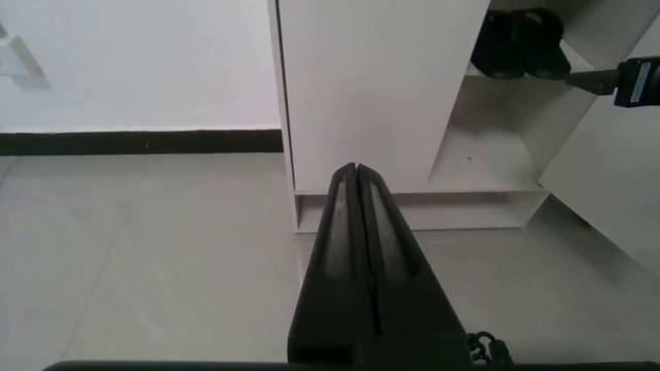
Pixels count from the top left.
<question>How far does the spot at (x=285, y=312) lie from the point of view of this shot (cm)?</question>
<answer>55.6 cm</answer>
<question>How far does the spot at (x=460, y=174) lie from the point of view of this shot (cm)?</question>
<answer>58.4 cm</answer>
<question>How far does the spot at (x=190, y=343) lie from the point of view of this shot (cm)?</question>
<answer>52.1 cm</answer>
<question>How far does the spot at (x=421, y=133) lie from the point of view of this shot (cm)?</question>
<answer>48.0 cm</answer>
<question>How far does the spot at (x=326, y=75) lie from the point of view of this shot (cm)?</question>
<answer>41.3 cm</answer>
